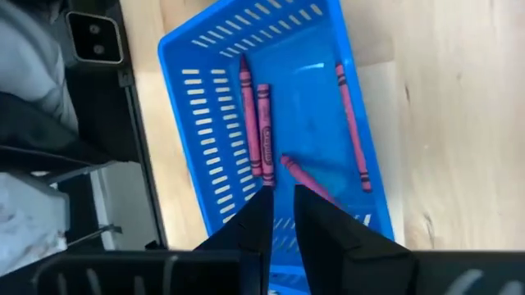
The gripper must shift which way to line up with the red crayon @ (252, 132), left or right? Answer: Left, judging by the image.
